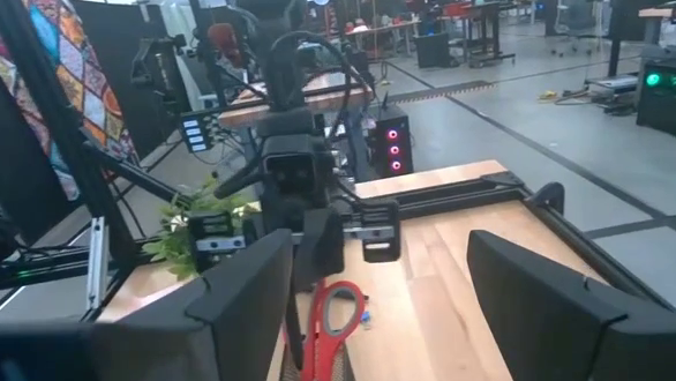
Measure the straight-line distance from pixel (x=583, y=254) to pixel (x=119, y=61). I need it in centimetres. 449cm
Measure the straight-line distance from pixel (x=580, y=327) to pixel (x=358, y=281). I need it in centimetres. 50cm
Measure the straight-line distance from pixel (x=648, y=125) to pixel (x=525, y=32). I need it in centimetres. 281cm
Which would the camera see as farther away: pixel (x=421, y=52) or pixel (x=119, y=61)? pixel (x=421, y=52)
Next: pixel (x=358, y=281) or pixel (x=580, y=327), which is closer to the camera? pixel (x=580, y=327)
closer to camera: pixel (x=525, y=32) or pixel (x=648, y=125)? pixel (x=648, y=125)
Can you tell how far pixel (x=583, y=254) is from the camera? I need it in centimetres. 49cm
